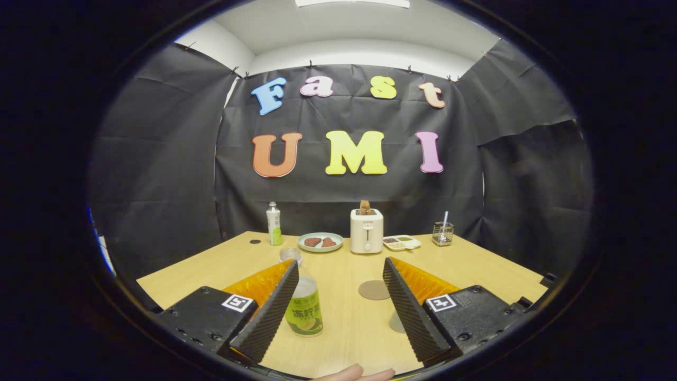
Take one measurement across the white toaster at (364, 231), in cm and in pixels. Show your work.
Actual size ≈ 11.7 cm
Opposite edges: (350, 231), (383, 231)
Size in pixels = 383 − 350 = 33 px
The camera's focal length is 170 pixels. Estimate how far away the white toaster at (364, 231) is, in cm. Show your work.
Distance = focal length × actual size / size in pixels = 170 × 11.7 / 33 = 60.3 cm
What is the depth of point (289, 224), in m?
0.889
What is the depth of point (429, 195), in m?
0.908
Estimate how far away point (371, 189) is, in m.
0.912
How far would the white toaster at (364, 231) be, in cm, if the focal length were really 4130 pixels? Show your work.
Distance = focal length × actual size / size in pixels = 4130 × 11.7 / 33 = 1464.3 cm
